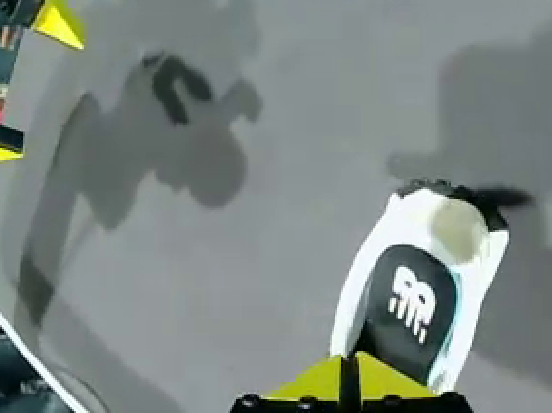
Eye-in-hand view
(1) I want to know how far the spot at pixel <123, 314> is from the spot at pixel <457, 285>. (Unit: inches) Digits only.
Solution: 16.0
(2) How much farther from the camera is the spot at pixel <45, 341> than the spot at pixel <457, 285>? (Unit: inches) Digits only.
Solution: 15.6
(3) Which of the spot at pixel <398, 160> and the spot at pixel <289, 406> is the camera farther from?
Solution: spot at pixel <398, 160>
